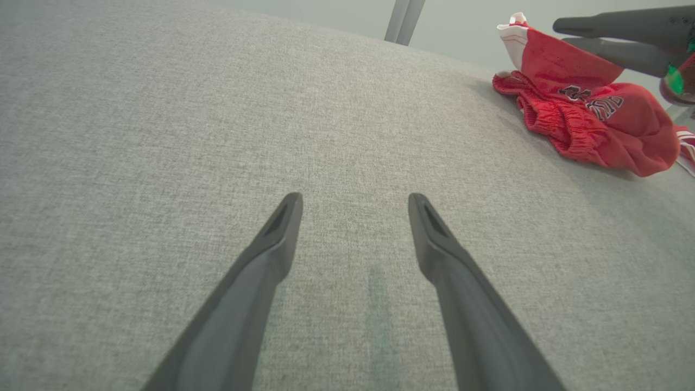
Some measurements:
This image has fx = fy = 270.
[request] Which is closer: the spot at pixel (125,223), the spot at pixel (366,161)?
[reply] The spot at pixel (125,223).
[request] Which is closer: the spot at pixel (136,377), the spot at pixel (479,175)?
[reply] The spot at pixel (136,377).
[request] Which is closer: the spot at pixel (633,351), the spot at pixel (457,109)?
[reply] The spot at pixel (633,351).
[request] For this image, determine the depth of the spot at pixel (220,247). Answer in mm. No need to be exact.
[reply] 120 millimeters.
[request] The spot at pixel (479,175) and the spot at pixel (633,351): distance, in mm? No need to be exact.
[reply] 130 millimeters.
